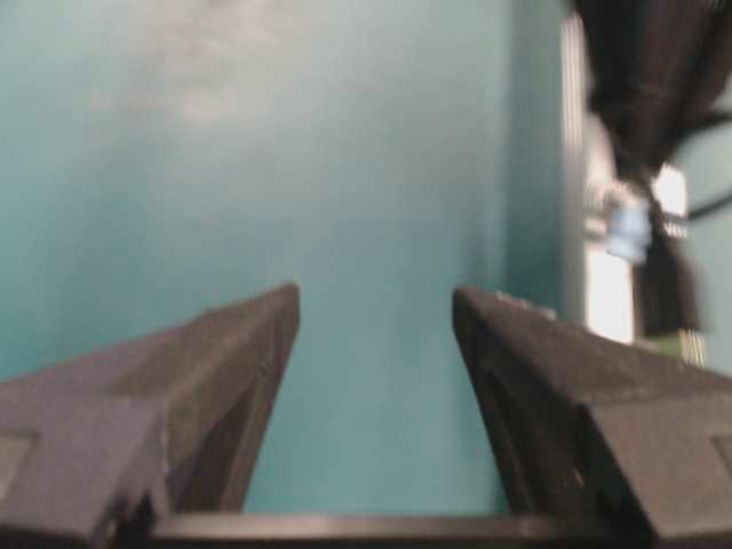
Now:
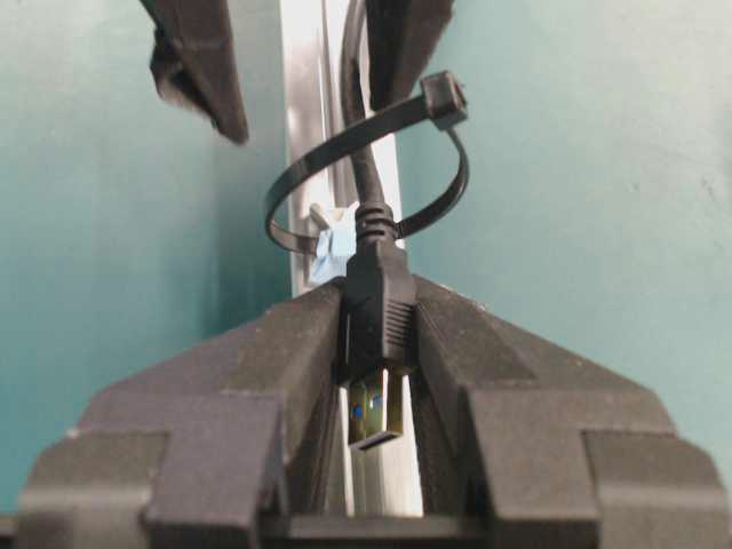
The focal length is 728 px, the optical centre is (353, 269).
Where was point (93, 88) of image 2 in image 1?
[405, 94]
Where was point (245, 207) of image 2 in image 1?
[525, 199]
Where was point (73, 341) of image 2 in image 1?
[385, 286]
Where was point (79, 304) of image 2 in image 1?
[390, 258]
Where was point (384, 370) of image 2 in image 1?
moved
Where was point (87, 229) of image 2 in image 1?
[398, 201]
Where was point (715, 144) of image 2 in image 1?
out of view
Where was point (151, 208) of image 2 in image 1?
[449, 191]
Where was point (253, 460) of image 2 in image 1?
on the gripper
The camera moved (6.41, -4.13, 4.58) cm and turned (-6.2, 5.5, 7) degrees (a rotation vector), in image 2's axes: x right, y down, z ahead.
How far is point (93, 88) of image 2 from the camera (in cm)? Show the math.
Same point in image 1: (405, 94)
Lens distortion: small
Without the rotation = (405, 94) rotated by (6.2, -5.5, -7) degrees = (308, 7)
Shift in x = 308 - 93 = 215 px
Pixels from centre = 308 - 353 = -45 px
Depth = (focal length · move right - pixels from centre · move ahead) / shift = (728 · 6.41 - (-45) · 4.58) / 215 = (4666.48 - (-206.1)) / 215 = 4872.58 / 215 = 22.7 cm
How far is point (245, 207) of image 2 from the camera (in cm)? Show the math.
Same point in image 1: (525, 199)
Lens distortion: small
Without the rotation = (525, 199) rotated by (6.2, -5.5, -7) degrees = (441, 104)
Shift in x = 441 - 245 = 196 px
Pixels from centre = 441 - 353 = 88 px
Depth = (focal length · move right - pixels from centre · move ahead) / shift = (728 · 6.41 - 88 · 4.58) / 196 = (4666.48 - 403.04) / 196 = 4263.44 / 196 = 21.8 cm
